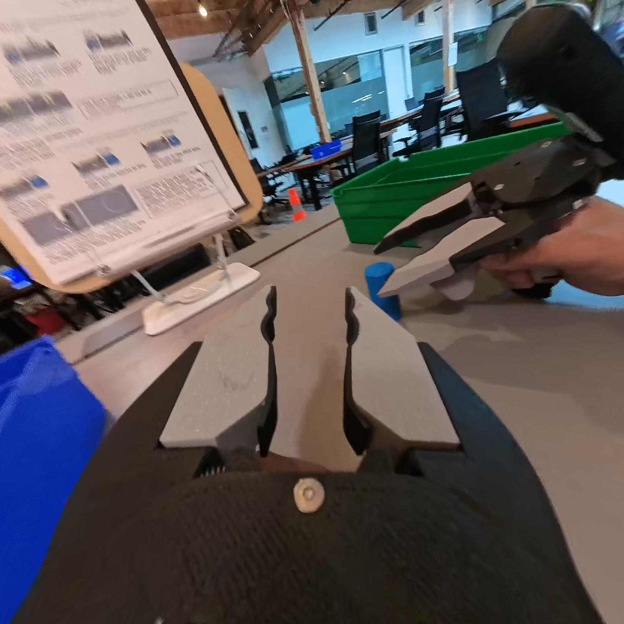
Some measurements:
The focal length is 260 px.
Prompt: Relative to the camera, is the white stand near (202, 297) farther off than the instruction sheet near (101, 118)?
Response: yes

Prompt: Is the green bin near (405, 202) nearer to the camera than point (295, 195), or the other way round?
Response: the green bin near (405, 202)

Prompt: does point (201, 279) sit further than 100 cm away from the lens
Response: no

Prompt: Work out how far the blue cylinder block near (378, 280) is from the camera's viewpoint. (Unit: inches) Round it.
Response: 10 in

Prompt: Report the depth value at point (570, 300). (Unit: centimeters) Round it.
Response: 24 cm

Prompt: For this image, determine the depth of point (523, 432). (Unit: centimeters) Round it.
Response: 16 cm

